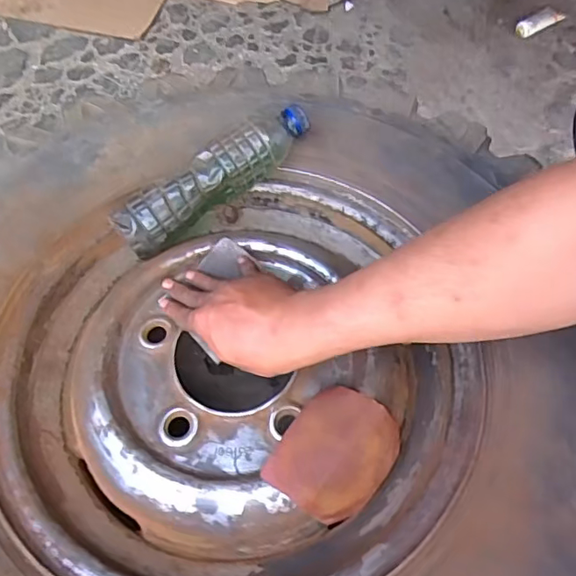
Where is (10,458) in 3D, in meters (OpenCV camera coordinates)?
(-0.226, 0.139, 0.441)

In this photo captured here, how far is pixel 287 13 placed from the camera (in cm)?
101.0

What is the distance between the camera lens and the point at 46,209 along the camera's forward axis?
550mm

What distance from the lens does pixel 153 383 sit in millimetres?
493

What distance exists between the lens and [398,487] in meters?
0.464

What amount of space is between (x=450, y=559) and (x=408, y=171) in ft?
1.210

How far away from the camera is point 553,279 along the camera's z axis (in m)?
0.308

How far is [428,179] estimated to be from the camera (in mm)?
564

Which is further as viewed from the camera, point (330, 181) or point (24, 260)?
point (330, 181)

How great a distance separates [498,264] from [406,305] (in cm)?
6.5

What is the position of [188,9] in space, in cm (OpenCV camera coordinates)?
(-18.5, -51.7, 100.3)

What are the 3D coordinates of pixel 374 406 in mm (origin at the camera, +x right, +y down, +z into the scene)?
(74, 101, 464)

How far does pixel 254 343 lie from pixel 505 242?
203 millimetres

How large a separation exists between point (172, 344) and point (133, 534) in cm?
16.4

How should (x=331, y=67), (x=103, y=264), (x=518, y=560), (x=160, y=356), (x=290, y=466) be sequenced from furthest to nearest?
1. (x=331, y=67)
2. (x=103, y=264)
3. (x=160, y=356)
4. (x=290, y=466)
5. (x=518, y=560)

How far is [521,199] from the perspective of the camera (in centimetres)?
31.2

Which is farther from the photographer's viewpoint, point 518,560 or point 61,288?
point 61,288

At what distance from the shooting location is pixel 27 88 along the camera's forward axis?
90.1 cm

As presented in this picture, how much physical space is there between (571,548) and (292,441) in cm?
21.1

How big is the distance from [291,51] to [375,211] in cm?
52.8

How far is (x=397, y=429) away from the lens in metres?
0.475

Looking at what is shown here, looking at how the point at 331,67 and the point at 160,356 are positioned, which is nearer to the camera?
the point at 160,356

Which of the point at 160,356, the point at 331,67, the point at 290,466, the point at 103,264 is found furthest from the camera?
the point at 331,67
